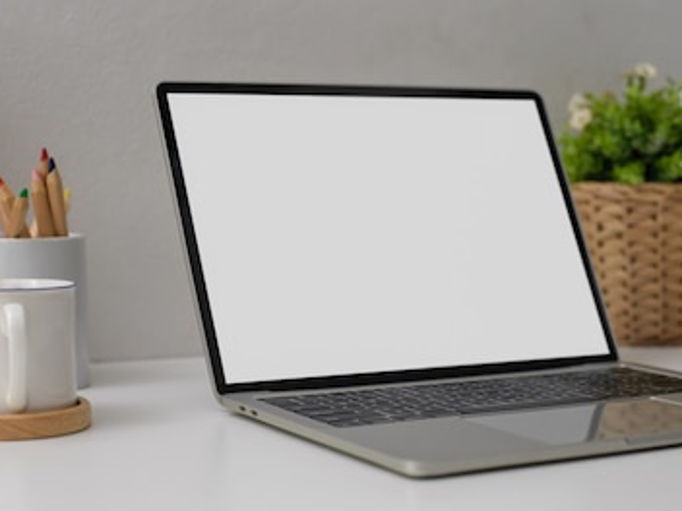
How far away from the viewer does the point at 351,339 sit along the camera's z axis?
1.02 metres

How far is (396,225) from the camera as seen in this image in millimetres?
1091

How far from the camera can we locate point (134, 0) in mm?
1218

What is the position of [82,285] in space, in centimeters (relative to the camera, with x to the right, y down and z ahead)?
(-20, 2, 107)

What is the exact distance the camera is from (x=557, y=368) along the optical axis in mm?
1096

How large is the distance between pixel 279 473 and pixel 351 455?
0.05m

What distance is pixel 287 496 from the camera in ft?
2.32

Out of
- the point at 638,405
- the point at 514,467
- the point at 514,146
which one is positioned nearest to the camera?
the point at 514,467

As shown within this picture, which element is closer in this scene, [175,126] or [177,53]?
[175,126]

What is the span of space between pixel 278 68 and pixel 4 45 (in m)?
0.26

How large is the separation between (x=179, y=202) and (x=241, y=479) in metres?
0.31

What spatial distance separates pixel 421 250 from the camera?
3.59 feet

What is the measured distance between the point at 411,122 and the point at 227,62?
22 cm

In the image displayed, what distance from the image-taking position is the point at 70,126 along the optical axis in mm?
1199

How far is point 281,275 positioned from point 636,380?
0.91ft

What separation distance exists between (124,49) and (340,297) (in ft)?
1.12

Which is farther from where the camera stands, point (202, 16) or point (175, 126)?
point (202, 16)

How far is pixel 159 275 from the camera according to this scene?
1.25 metres

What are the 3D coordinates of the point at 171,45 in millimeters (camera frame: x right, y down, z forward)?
(-155, -193, 1236)

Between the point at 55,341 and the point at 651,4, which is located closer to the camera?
the point at 55,341

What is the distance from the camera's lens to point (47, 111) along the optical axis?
1186 millimetres

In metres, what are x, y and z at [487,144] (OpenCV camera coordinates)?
(0.13, -0.10, 1.16)

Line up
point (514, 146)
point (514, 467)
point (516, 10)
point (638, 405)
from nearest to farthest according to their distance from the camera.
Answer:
point (514, 467), point (638, 405), point (514, 146), point (516, 10)
